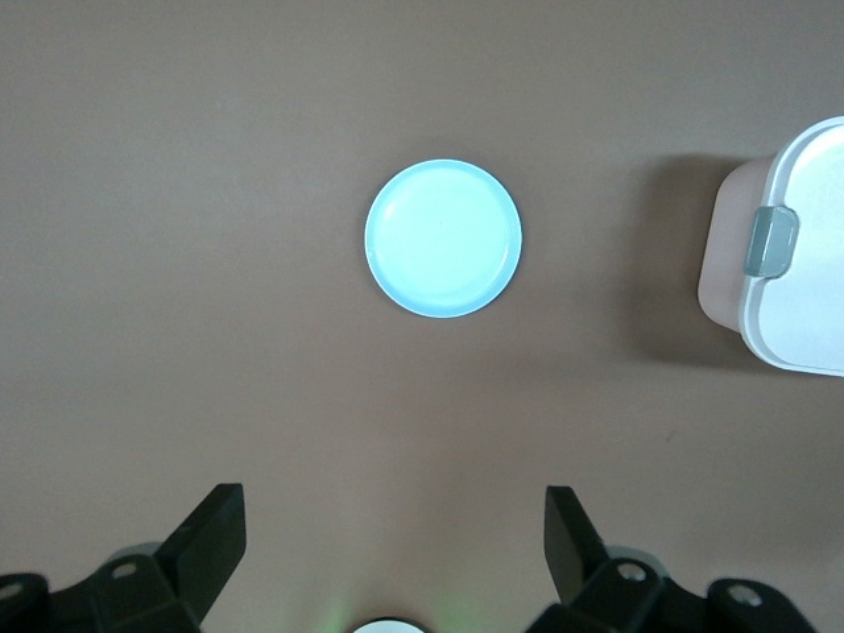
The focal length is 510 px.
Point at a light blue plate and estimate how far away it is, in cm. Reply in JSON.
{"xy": [443, 227], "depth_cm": 61.0}
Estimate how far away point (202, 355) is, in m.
0.644
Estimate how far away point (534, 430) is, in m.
0.665
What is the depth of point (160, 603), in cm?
9.0
